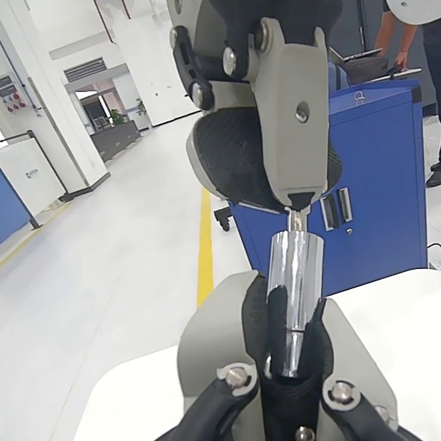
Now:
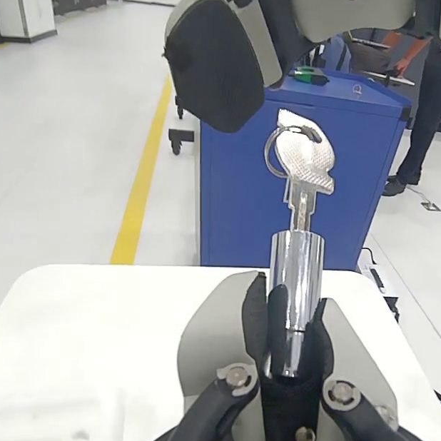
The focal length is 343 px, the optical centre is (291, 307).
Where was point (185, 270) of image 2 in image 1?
hidden
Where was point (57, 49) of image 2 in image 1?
[114, 187]
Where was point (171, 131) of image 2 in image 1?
[217, 213]
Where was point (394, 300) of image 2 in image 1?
out of view
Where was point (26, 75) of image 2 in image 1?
[96, 216]
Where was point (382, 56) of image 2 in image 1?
[377, 59]
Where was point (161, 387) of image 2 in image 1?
out of view
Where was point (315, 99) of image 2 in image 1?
hidden
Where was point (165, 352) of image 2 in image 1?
hidden
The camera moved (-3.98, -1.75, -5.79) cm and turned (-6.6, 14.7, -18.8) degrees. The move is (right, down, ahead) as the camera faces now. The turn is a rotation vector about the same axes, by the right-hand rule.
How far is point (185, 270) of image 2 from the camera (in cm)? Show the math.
In image 1: hidden, so can't triangulate
Depth by eye ≈ 58.7 cm
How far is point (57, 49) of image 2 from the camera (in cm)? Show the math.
In image 1: (114, 187)
Lens distortion: too large to triangulate
Depth by eye ≈ 441.1 cm
